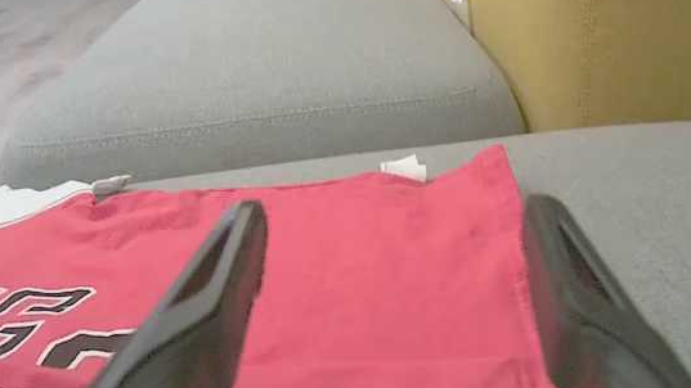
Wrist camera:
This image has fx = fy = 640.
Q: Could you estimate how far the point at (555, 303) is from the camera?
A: 86 millimetres
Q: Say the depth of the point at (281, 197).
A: 387 millimetres
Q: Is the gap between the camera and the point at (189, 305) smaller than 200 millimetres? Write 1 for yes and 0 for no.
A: 1
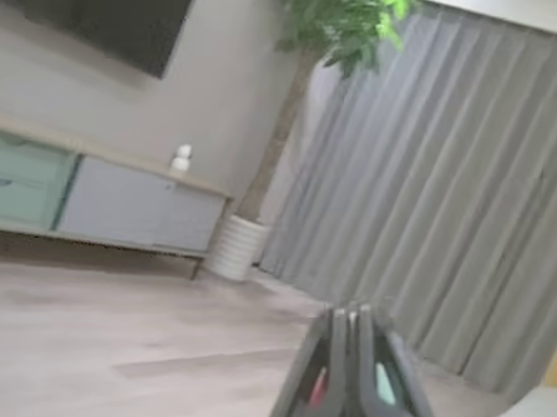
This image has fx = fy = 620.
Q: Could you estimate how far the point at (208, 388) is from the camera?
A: 1926 millimetres
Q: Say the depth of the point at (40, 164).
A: 2309 millimetres
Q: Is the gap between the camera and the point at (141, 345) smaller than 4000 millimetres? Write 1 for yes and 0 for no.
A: 1
